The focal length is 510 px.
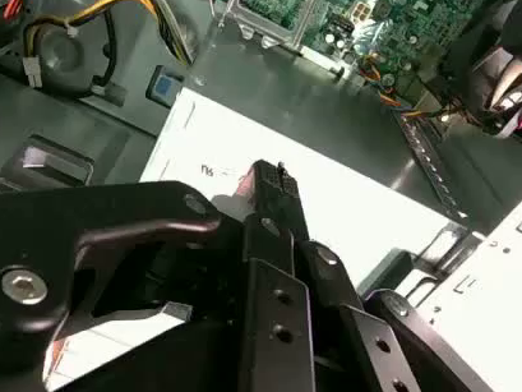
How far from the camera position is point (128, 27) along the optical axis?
332 mm

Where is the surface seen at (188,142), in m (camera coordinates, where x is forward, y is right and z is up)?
(0.208, -0.030, 0.022)

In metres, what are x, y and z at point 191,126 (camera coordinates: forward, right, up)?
(0.205, -0.028, 0.028)

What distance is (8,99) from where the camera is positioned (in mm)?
316

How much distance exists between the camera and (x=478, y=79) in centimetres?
25.9

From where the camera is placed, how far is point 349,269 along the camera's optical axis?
24.0cm

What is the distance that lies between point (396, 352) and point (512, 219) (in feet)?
0.452

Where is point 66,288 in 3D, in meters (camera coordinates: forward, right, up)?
(0.073, -0.029, -0.014)

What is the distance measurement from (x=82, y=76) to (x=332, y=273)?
28.4 centimetres

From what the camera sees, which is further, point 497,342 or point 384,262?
point 497,342

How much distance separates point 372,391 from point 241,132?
140mm

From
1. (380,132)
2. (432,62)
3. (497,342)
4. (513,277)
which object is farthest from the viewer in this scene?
(497,342)

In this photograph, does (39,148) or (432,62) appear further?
(432,62)

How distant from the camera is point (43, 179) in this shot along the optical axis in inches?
8.76

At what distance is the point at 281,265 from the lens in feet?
0.359

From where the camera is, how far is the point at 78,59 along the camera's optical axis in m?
0.342

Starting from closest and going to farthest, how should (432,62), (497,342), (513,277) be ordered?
(432,62) → (513,277) → (497,342)

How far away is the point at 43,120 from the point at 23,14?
2.61 inches

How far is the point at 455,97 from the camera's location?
0.809 ft

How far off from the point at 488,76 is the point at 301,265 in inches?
7.34

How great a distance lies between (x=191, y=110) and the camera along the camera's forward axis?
0.661 ft

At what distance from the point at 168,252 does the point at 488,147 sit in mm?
215

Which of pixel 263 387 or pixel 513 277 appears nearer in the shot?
pixel 263 387
